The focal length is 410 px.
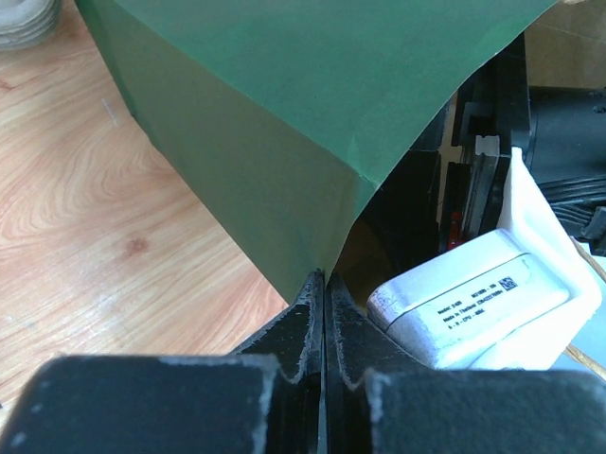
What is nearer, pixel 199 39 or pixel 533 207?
pixel 533 207

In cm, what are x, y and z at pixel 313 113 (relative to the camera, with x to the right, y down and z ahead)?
(0.3, -3.2, 11.7)

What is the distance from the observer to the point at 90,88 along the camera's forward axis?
0.317 meters

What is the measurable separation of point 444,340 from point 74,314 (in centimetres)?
30.2

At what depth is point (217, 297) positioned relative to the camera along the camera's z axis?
0.347m

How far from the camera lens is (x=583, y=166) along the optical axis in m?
0.131

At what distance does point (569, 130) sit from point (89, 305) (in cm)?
32.1

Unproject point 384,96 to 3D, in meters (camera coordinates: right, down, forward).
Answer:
(0.022, -0.035, 0.109)

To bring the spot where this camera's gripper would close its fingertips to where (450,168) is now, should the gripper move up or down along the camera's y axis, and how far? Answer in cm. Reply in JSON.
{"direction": "up", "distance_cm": 4.3}

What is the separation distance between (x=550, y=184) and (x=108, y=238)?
29.8 centimetres

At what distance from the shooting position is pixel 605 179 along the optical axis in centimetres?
12.9

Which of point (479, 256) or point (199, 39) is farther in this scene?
point (199, 39)

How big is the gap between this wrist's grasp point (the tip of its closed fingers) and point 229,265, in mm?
214

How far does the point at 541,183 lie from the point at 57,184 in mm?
313

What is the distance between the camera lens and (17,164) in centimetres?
30.0

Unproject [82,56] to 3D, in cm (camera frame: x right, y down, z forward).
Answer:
(-16.4, -12.8, 31.5)

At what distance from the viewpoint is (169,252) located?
334 millimetres

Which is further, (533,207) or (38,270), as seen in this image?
(38,270)

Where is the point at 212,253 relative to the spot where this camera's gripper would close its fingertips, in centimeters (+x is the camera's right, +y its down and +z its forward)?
(-8.3, 0.4, 19.7)

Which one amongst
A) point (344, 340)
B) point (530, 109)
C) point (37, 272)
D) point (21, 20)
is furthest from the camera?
point (37, 272)

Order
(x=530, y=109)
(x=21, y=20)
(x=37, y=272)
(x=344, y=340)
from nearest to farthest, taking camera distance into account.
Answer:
(x=344, y=340)
(x=530, y=109)
(x=21, y=20)
(x=37, y=272)

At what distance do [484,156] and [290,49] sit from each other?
0.221 feet

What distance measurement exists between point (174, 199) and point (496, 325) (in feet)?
0.958

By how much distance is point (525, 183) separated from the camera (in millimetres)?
107

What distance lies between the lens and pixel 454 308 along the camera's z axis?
9.1 centimetres

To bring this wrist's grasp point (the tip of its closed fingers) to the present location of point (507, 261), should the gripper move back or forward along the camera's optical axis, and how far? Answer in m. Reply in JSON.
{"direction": "back", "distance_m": 0.053}

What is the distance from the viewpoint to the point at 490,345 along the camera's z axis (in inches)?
3.44
